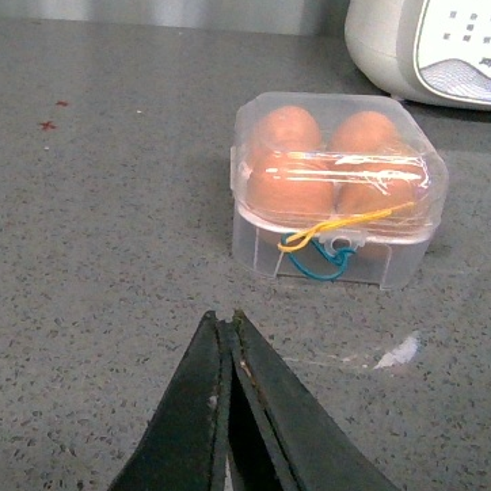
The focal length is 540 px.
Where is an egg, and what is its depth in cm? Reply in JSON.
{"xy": [368, 133], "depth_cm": 28.7}
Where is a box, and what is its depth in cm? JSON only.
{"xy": [335, 168], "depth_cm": 24.6}
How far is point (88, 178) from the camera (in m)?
0.350
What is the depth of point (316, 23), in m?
0.695
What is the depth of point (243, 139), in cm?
28.3
